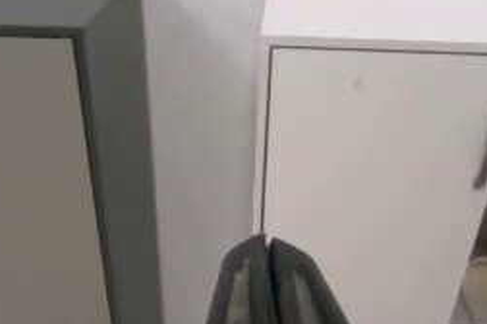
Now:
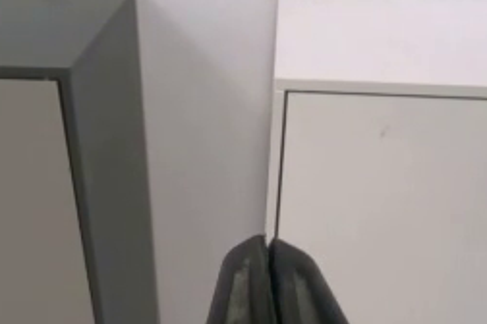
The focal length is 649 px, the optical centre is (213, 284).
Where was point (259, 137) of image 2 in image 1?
[253, 104]
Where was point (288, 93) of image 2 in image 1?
[273, 49]
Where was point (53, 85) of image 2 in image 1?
[68, 43]
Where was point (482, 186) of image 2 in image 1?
[444, 133]
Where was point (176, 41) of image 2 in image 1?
[177, 15]
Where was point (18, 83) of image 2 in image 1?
[38, 42]
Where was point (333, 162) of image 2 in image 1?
[313, 112]
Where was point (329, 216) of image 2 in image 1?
[311, 163]
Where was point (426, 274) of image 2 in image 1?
[398, 217]
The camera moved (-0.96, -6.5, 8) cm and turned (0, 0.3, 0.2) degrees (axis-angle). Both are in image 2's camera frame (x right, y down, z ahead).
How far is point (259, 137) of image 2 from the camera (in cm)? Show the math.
Match in image 1: (253, 104)
Lens distortion: small
With the camera's turn undone = (253, 104) rotated by (0, -0.3, -0.2) degrees = (249, 104)
Parallax in y = 104 - 137 = -33 px
Pixels from centre = 104 - 284 = -180 px
Depth = (focal length × move down - pixels from centre × move ahead) / parallax = (649 × (-6.5) - (-180) × 8) / (-33) = (-4218.5 - (-1440)) / (-33) = -2778.5 / (-33) = 84.2 cm
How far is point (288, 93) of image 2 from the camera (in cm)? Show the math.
Match in image 1: (273, 49)
Lens distortion: small
With the camera's turn undone = (273, 49) rotated by (0, -0.3, -0.2) degrees = (269, 49)
Parallax in y = 49 - 93 = -44 px
Pixels from centre = 49 - 284 = -235 px
Depth = (focal length × move down - pixels from centre × move ahead) / parallax = (649 × (-6.5) - (-235) × 8) / (-44) = (-4218.5 - (-1880)) / (-44) = -2338.5 / (-44) = 53.1 cm
